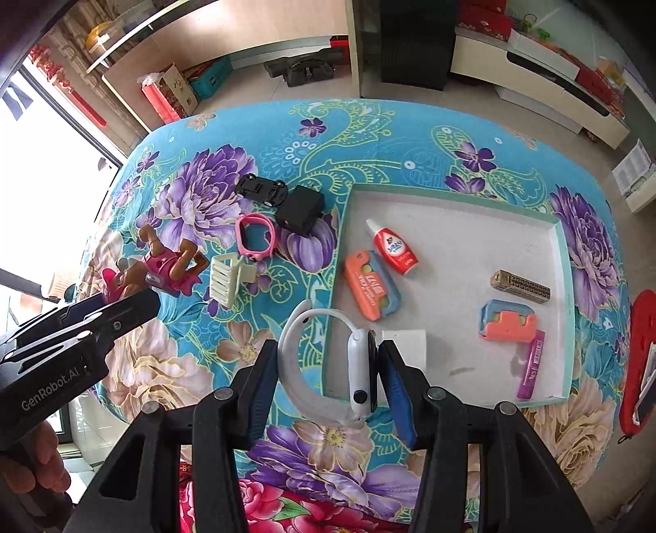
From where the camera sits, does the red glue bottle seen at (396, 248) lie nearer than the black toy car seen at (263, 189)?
yes
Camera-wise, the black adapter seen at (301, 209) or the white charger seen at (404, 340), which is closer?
white charger
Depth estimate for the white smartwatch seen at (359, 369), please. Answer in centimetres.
9.7
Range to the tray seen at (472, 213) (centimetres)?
26.8
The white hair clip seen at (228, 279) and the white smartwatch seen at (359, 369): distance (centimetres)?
18.9
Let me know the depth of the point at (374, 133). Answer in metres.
0.314
